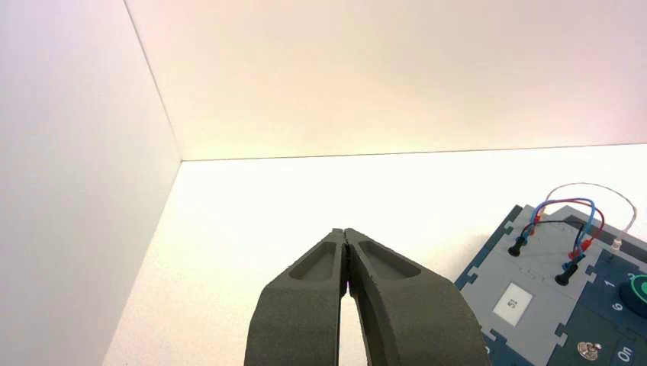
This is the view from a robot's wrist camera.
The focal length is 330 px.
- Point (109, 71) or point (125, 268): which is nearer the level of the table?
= point (125, 268)
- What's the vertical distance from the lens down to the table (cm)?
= 44.4
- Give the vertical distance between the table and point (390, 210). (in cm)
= 0.0
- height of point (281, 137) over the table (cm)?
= 4.9
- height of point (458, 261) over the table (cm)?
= 0.0
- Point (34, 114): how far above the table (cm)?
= 26.9
